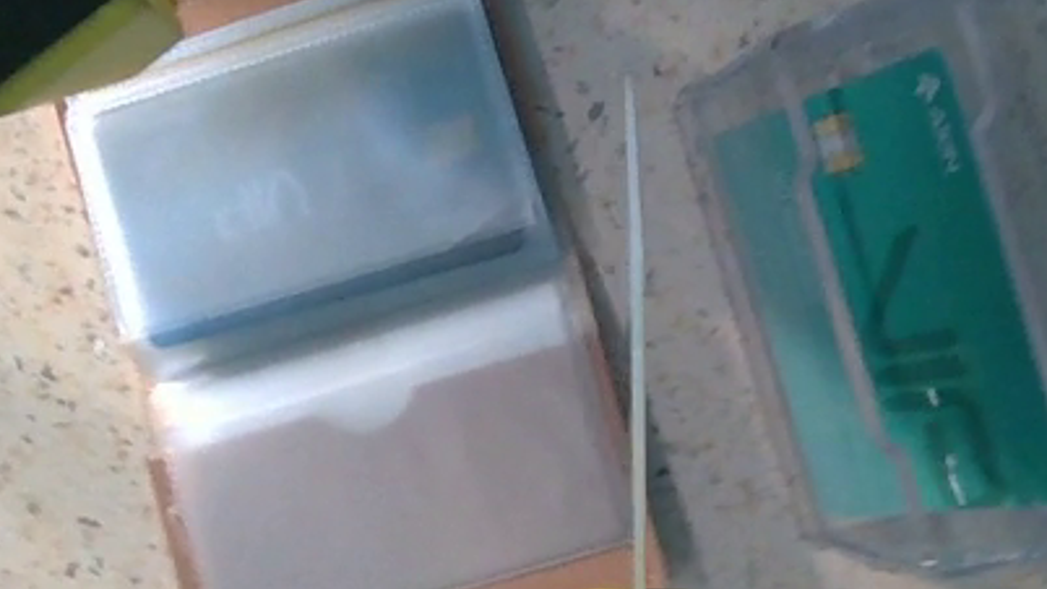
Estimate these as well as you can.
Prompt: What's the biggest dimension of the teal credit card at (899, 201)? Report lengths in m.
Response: Around 0.085 m long.

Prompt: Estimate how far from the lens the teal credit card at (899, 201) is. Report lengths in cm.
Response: It's roughly 19.1 cm from the lens.

